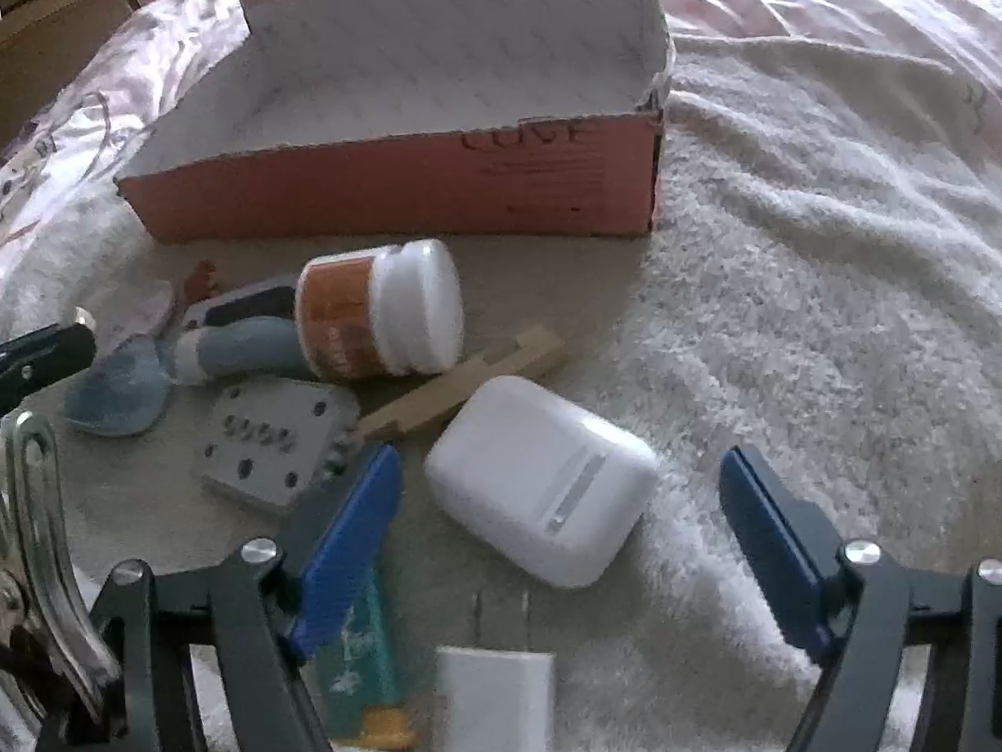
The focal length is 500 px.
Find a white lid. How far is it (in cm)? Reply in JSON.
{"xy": [415, 278], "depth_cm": 13.2}
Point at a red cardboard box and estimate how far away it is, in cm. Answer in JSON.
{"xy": [478, 83], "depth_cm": 27.0}
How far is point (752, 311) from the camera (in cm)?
16.1
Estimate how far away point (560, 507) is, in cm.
11.0
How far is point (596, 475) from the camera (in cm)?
11.3
